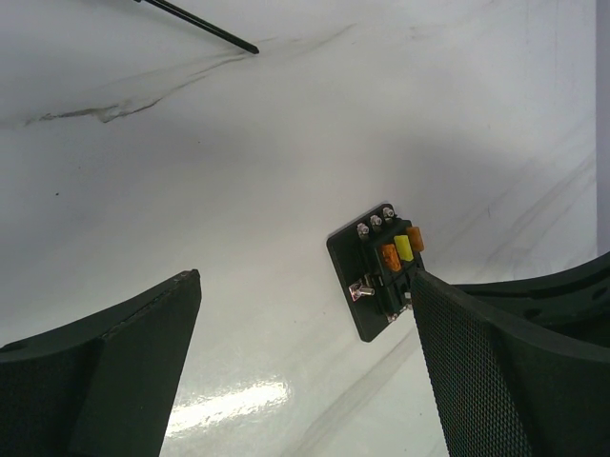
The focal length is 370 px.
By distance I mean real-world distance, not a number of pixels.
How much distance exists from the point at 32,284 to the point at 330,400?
0.631ft

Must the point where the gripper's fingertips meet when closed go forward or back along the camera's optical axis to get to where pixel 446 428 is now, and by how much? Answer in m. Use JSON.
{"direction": "back", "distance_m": 0.036}

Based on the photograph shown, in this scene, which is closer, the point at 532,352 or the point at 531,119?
the point at 532,352

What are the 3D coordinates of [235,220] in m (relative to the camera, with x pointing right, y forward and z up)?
(-0.040, 0.217, 0.006)

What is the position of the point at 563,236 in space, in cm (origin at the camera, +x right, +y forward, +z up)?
(36.2, 51.7, -0.9)

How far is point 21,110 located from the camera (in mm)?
158

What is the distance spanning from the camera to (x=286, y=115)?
0.238 metres

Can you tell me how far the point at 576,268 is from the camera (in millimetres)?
200

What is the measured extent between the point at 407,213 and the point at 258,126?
0.488ft

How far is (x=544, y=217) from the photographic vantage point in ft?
1.566

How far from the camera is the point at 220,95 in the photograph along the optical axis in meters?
0.212

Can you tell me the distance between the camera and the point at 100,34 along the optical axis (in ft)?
0.575

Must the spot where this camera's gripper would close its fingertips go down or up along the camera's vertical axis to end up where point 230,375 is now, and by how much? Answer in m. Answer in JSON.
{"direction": "down", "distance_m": 0.066}

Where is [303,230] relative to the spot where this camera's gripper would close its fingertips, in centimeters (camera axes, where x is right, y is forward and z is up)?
(0.5, 9.6, 1.7)

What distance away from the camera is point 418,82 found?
1.052 ft

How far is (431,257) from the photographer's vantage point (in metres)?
0.329

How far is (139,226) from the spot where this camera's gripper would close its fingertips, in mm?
87

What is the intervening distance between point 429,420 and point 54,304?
30.5 centimetres

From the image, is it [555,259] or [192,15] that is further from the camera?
[555,259]

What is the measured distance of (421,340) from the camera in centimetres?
13.8

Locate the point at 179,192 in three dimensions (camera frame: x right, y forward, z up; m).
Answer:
(-0.067, 0.198, 0.020)

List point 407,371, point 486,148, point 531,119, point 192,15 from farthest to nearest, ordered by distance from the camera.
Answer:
1. point 531,119
2. point 486,148
3. point 407,371
4. point 192,15

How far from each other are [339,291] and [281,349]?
0.192 feet

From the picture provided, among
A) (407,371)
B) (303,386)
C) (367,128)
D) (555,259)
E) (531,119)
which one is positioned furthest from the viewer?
(555,259)

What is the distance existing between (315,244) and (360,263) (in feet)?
0.131

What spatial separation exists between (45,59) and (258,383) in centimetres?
19.9

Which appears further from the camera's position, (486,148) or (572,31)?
(572,31)
